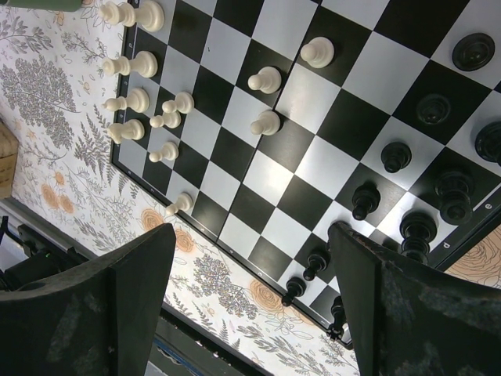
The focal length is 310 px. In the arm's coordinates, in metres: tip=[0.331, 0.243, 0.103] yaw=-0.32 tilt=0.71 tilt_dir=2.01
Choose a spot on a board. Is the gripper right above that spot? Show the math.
Board: at (268, 193)
Where the gripper would land: (306, 185)
Offset right in the image ≈ -0.028 m
Offset up in the image ≈ -0.013 m
Image right, in the arm's axes = (cos(yaw), sin(yaw)) = (cos(-0.32), sin(-0.32)) = (0.949, -0.315)
Image up, in the arm's axes = (-sin(yaw), cos(yaw)) = (0.315, 0.949)
Move = offset right * image right + offset up * image up = -0.028 * (0.949, -0.315) + (-0.013) * (0.315, 0.949) = (-0.031, -0.004) m
Target = tip + move = (0.331, 0.243) + (-0.031, -0.004) = (0.300, 0.239) m
Distance to move = sqrt((-0.031)^2 + (-0.004)^2) = 0.031 m
Lined up (within 0.02 m)? 0.031 >= 0.02, so no
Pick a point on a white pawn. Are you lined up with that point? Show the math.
White pawn: at (317, 52)
Where the gripper would land: (306, 185)
Offset right in the image ≈ 0.010 m
Offset up in the image ≈ 0.081 m
Image right, in the arm's axes = (cos(yaw), sin(yaw)) = (cos(-0.32), sin(-0.32)) = (0.949, -0.315)
Image up, in the arm's axes = (-sin(yaw), cos(yaw)) = (0.315, 0.949)
Move = offset right * image right + offset up * image up = 0.010 * (0.949, -0.315) + 0.081 * (0.315, 0.949) = (0.035, 0.074) m
Target = tip + move = (0.331, 0.243) + (0.035, 0.074) = (0.366, 0.317) m
Distance to move = sqrt(0.035^2 + 0.074^2) = 0.082 m
Lined up (within 0.02 m)? 0.082 >= 0.02, so no
